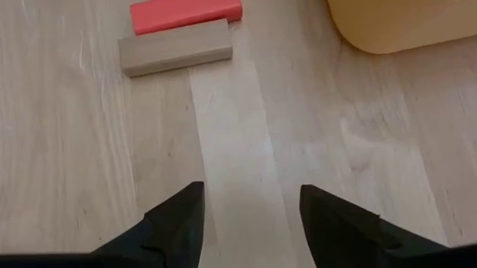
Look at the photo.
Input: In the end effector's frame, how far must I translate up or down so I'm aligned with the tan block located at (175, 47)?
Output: Up: 48 mm.
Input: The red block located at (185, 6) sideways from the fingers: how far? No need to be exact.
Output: Left: 38 mm.
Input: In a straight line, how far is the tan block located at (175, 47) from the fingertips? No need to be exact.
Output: 131 mm.
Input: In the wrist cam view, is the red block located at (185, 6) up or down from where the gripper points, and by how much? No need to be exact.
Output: Up: 74 mm.
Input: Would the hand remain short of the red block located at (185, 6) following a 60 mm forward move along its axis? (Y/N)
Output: Y.
